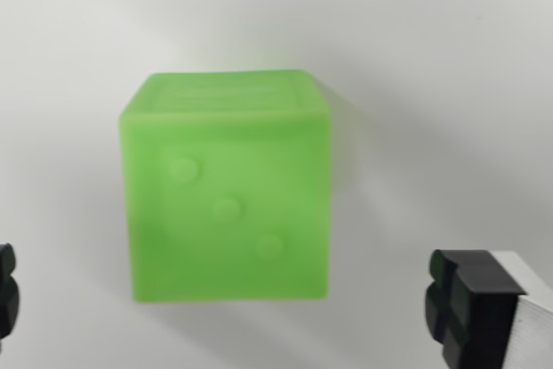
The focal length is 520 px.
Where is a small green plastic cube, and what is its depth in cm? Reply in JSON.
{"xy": [226, 151], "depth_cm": 12.7}
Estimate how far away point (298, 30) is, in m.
0.170
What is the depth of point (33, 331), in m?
0.202
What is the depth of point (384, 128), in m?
0.180
